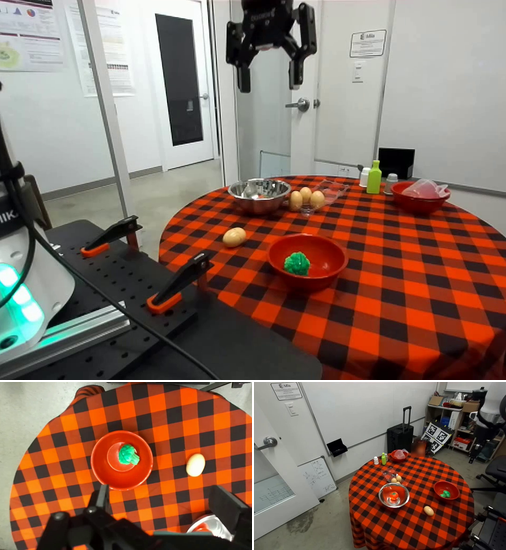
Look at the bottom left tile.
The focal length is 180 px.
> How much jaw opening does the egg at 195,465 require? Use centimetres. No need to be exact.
5
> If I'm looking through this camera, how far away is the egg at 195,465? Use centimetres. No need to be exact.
51
